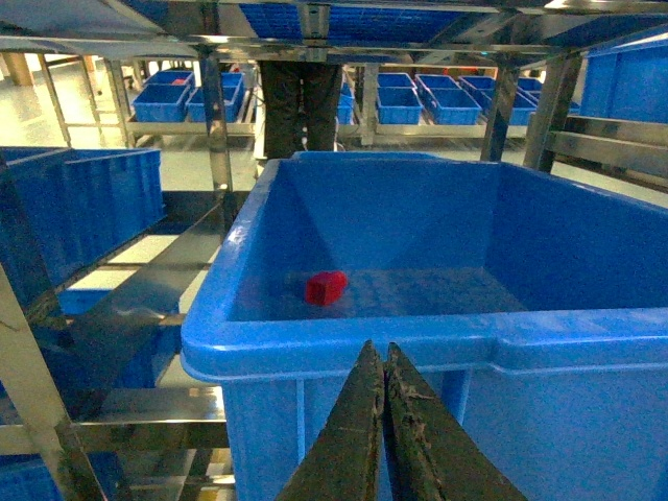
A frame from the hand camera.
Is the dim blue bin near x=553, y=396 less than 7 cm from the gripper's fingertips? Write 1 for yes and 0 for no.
0
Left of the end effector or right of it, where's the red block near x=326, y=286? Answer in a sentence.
To reach the red block near x=326, y=286, the hand has to go left.
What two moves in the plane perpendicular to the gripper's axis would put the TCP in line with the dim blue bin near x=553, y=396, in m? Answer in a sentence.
The in-plane displacement from the gripper axis to the dim blue bin near x=553, y=396 amounts to 0.081 m right and 0.070 m down.
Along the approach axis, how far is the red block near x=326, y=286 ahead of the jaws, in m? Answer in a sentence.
To be level with the red block near x=326, y=286, the gripper must still advance 0.373 m.
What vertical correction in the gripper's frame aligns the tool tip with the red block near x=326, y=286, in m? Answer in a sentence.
The TCP, moving up or down in the gripper's own frame to center on the red block near x=326, y=286, needs to go 0.228 m down.
